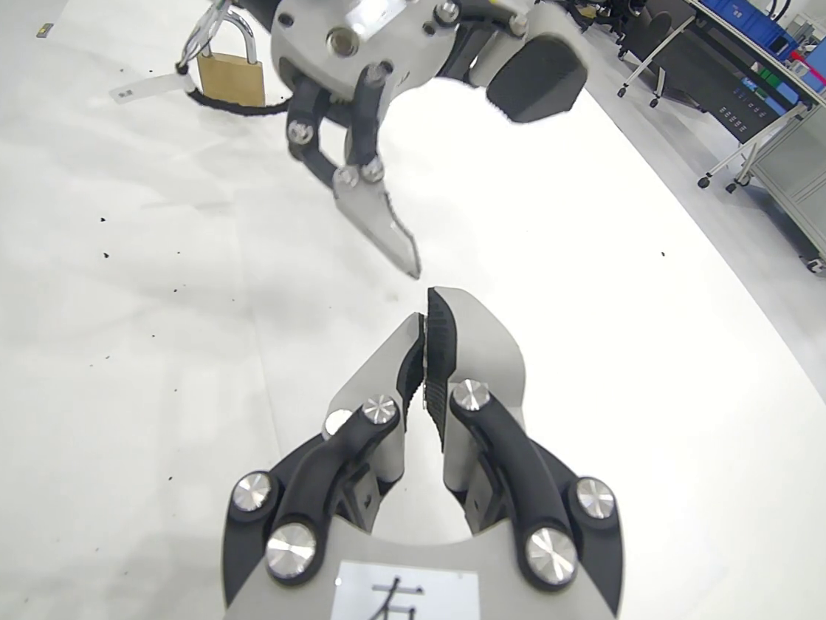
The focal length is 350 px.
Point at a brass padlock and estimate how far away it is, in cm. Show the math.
Pixel: (228, 78)
Edges: (199, 67), (256, 56)
Span in pixels = sqrt((256 - 199)^2 + (67 - 56)^2) = 58 px
True span ≈ 4.2 cm
Depth = focal length * true span / span in pixels = 350 * 4.2 / 58 = 25.3 cm
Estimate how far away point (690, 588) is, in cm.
16.4
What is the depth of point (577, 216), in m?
0.310
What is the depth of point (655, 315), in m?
0.267
